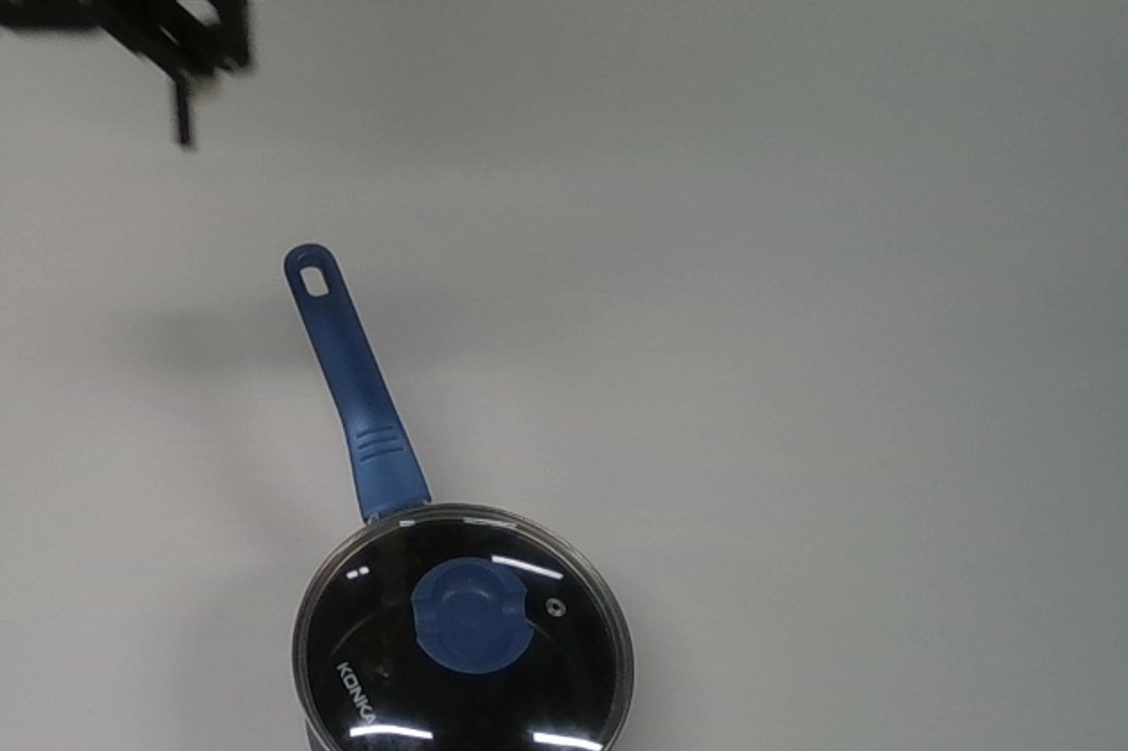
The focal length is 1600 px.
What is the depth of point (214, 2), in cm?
59.9
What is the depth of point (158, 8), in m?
0.618
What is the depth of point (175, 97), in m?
0.644
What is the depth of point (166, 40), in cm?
61.5
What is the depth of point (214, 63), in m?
0.634
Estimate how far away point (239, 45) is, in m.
0.618
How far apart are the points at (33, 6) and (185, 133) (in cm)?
8.7
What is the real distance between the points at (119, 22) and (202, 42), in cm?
4.0
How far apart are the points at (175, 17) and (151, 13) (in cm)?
1.7
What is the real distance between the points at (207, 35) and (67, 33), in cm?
5.5
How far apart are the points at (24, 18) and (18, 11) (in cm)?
0.4
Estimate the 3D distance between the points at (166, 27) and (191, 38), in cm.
1.6
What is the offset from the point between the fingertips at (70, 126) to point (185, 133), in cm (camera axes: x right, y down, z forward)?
4.9, 0.6, -1.0
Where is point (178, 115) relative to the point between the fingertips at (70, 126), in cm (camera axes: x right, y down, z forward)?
4.7, 0.1, -2.0
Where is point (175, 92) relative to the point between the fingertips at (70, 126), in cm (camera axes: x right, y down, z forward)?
4.7, -0.4, -3.2
